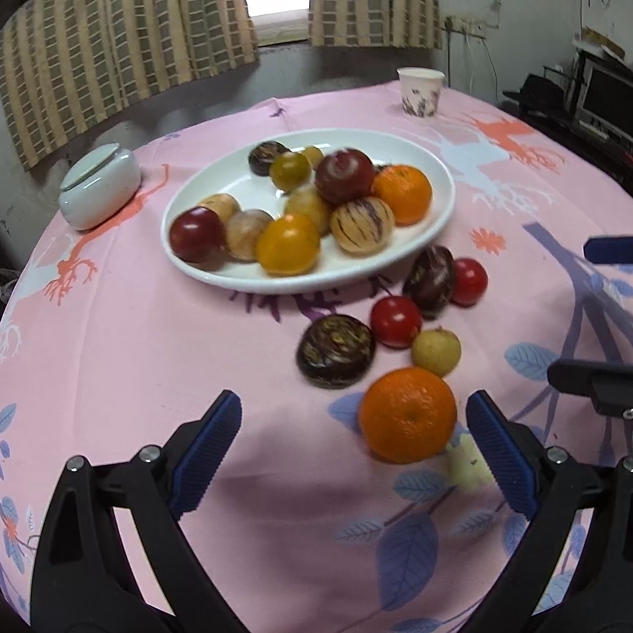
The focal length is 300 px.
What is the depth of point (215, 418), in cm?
9.1
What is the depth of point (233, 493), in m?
0.124
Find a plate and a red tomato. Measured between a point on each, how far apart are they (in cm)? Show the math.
Plate: pixel (229, 174), depth ≈ 28.5 cm
Red tomato: pixel (397, 322), depth ≈ 15.8 cm
Gap in the image plane ≈ 22.1 cm
Depth gap = 28.5 - 15.8 = 12.7 cm
Distance = √(gap in the image plane² + depth gap²) = √(22.1² + 12.7²) = 25.5 cm
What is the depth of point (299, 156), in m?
0.250
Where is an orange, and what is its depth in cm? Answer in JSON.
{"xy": [407, 414], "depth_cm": 11.8}
